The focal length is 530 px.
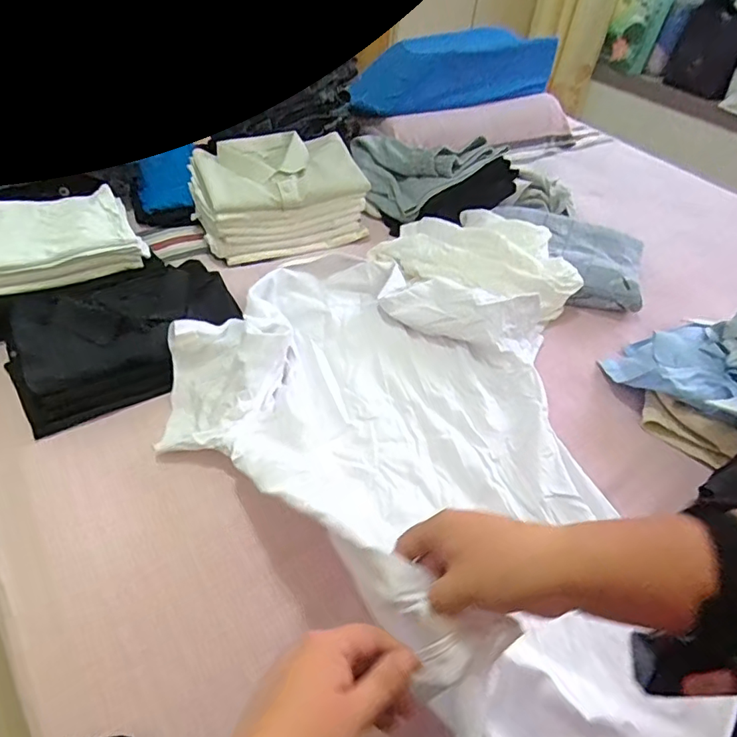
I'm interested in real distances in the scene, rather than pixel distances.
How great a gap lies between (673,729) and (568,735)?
9.6cm

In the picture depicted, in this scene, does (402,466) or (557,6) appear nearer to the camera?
(402,466)

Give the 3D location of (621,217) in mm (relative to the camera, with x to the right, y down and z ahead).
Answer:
(680, -406, 1418)

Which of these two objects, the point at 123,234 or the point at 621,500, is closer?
the point at 621,500

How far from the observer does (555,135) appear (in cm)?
142.1

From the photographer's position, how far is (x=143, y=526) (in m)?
0.59

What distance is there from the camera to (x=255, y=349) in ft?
2.26

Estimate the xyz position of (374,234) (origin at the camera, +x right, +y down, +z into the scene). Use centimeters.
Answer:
(1.1, -27.0, 105.8)

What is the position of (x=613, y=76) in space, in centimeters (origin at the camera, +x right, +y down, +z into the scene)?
(100.6, -120.0, 216.5)

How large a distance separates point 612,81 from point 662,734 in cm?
240.9

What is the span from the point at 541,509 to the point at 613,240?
0.59m

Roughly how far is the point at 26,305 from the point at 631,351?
900mm

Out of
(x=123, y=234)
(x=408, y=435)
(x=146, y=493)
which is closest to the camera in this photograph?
(x=146, y=493)

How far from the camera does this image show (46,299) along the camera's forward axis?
2.413 ft

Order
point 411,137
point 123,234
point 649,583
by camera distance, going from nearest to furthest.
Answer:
point 649,583 → point 123,234 → point 411,137

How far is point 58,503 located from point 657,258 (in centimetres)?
144.1

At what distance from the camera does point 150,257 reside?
842mm

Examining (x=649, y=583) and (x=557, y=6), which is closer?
(x=649, y=583)

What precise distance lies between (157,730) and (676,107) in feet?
8.13

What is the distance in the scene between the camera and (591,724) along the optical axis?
47.3 cm

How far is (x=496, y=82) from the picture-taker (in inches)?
50.50

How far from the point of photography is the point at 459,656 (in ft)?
1.08

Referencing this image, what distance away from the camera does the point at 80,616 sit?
529 millimetres
